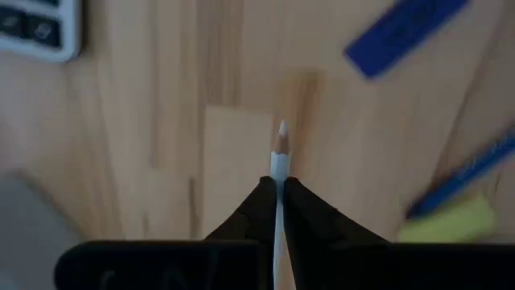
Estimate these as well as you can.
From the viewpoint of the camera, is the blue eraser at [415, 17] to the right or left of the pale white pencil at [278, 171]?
Right.

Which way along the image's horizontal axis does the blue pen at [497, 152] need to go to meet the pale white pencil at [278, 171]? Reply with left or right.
Left.

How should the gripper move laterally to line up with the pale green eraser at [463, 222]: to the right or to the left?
Right.

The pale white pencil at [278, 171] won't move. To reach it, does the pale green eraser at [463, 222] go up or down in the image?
Up.

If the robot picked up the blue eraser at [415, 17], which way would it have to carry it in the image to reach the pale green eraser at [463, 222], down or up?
Down.

